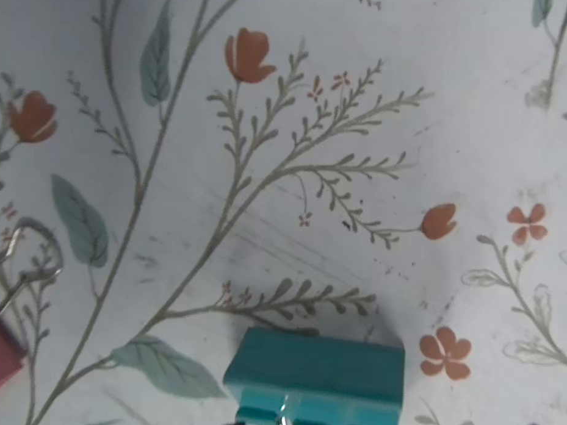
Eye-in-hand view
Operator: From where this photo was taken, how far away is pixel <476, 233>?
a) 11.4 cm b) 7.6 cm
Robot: a)
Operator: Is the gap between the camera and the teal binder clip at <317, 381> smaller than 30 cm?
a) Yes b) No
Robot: a)
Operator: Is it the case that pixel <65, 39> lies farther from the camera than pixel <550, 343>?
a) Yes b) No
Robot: a)
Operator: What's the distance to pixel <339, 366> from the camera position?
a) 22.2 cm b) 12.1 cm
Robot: b)
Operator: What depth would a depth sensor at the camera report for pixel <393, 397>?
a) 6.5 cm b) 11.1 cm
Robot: b)
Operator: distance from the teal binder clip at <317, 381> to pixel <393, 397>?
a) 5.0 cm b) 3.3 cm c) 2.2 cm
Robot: c)
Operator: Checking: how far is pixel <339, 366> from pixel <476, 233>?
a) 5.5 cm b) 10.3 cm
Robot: a)
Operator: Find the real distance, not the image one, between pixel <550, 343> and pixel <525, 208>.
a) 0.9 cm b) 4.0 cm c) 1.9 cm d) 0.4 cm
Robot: b)
